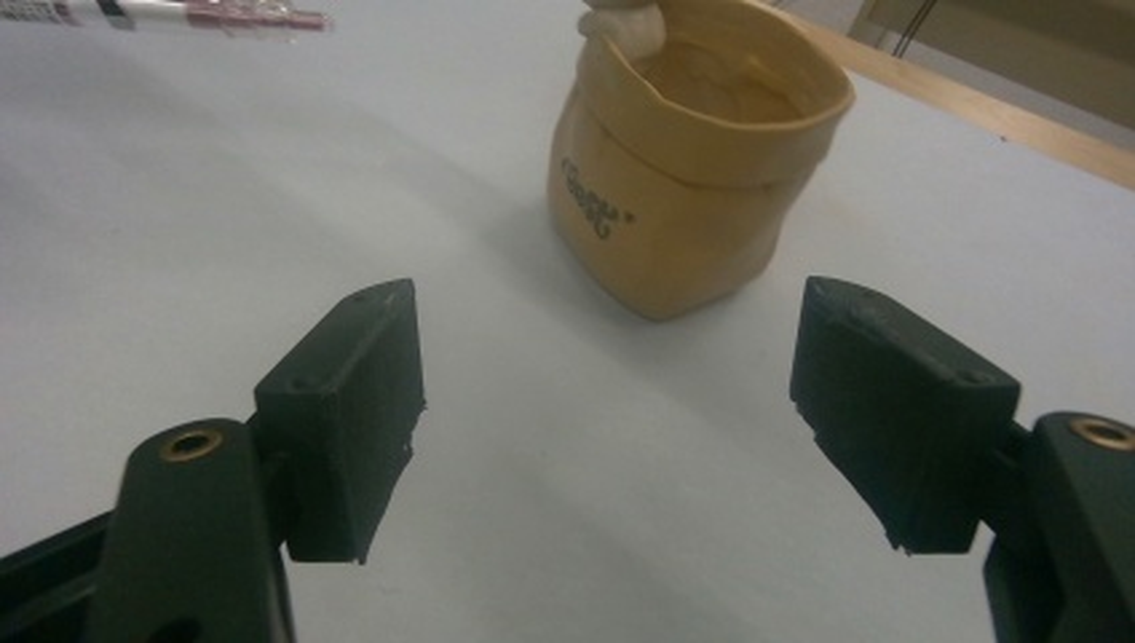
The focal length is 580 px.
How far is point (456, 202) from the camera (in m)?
0.223
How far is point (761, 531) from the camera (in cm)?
15.5
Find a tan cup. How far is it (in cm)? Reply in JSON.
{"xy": [694, 129], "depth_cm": 14.1}
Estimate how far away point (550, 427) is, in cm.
16.7
